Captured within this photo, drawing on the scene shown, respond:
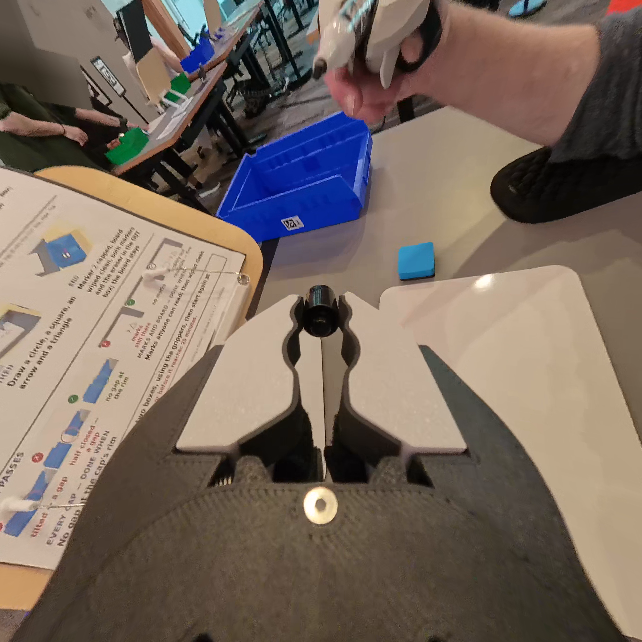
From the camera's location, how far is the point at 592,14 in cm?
163.7

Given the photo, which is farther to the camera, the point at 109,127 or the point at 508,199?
the point at 109,127

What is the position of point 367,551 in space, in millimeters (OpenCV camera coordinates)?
(7, 37, 44)

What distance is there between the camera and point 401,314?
0.379 meters

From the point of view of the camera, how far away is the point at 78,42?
14.865ft

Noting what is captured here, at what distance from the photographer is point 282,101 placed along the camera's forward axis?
3.355m

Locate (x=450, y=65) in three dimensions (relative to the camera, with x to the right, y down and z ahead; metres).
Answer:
(0.131, -0.258, 0.272)

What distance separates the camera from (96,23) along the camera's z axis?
4.449 meters

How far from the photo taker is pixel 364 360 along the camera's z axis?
3.43 inches

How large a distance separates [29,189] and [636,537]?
0.594 metres

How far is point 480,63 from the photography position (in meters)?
0.273

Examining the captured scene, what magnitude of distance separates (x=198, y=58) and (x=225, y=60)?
0.256 metres

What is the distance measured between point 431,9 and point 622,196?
0.328 m

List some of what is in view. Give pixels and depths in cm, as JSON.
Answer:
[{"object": "small black marker cap", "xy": [320, 314], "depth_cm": 12.3}]

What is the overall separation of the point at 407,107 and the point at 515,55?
1.347 metres

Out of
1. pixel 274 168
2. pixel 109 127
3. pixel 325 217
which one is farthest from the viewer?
pixel 109 127

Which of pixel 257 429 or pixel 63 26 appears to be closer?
pixel 257 429

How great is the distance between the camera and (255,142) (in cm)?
302.8
